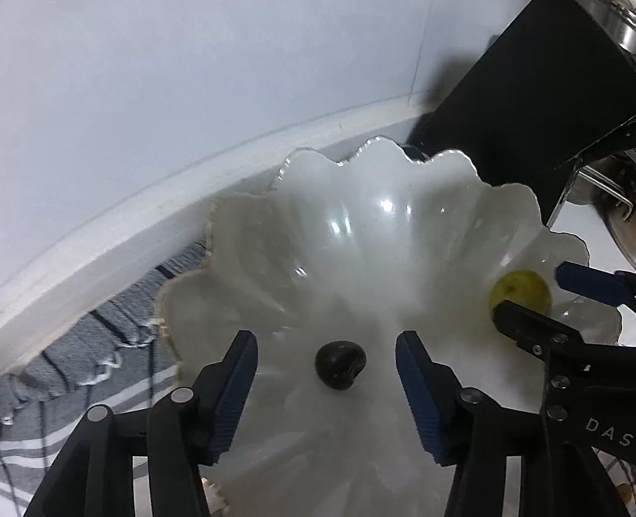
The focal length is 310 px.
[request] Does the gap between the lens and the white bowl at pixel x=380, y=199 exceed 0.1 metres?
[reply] Yes
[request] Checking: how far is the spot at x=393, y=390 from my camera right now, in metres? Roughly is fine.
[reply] It's roughly 0.17 metres from the lens.
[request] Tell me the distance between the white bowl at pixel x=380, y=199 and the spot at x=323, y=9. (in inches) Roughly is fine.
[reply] Best guess: 6 inches.
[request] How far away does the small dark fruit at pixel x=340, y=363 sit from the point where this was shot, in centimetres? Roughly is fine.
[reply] Close to 16 centimetres.
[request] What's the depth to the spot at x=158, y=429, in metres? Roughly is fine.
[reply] 0.06 metres.
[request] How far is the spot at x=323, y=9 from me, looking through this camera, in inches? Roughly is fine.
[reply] Roughly 6 inches from the viewpoint.
